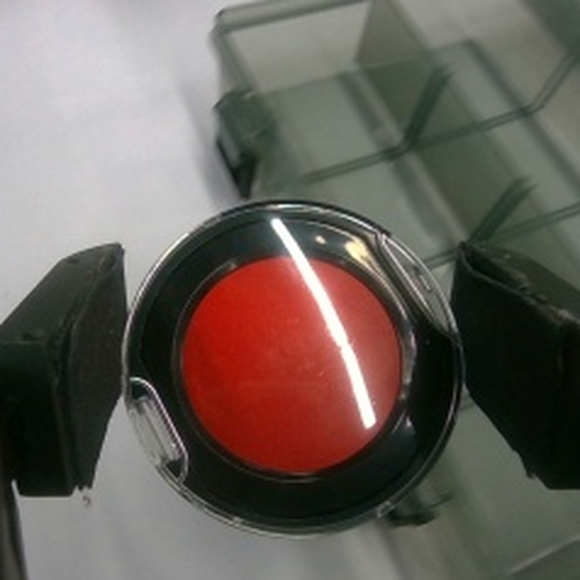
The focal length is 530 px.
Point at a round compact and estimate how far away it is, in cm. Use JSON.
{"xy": [296, 359], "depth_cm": 8.6}
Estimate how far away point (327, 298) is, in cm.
8.8
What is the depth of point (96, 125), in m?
0.211
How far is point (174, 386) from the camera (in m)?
0.087
